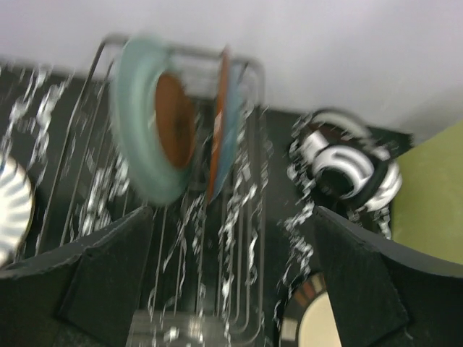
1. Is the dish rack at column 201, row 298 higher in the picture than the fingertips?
no
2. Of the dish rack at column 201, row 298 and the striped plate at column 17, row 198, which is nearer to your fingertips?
dish rack
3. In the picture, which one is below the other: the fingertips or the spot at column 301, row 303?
the spot at column 301, row 303
